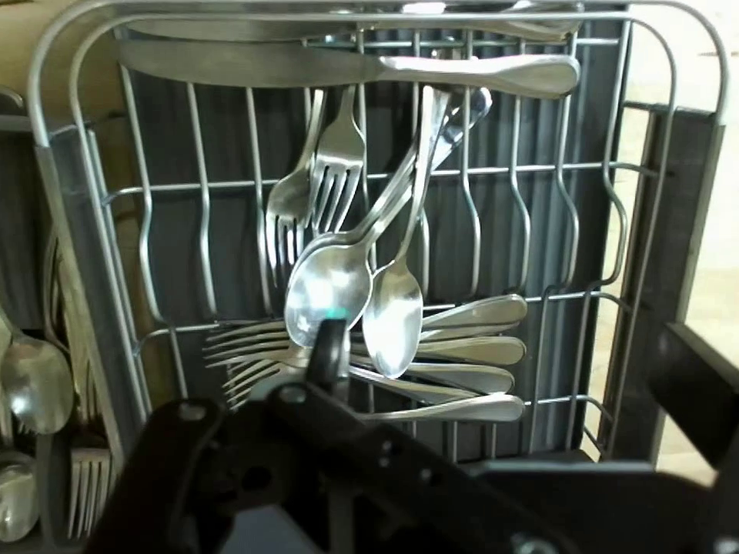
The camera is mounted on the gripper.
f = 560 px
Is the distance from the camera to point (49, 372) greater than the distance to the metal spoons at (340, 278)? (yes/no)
yes
